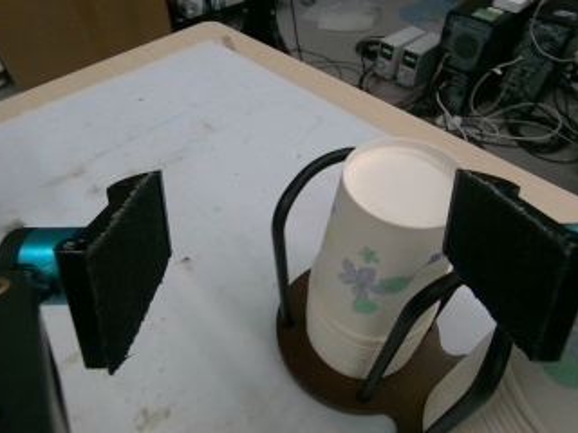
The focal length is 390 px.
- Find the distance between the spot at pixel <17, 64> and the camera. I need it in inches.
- It's about 62.7 inches away.
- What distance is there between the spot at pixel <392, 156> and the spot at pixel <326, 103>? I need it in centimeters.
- Estimated: 29.8 centimeters.
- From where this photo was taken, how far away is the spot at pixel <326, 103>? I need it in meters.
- Estimated at 0.456 meters.
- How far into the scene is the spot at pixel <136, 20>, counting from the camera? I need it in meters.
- The depth is 1.733 meters.
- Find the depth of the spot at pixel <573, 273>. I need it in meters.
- The depth is 0.068 meters.
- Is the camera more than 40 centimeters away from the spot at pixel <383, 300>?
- no
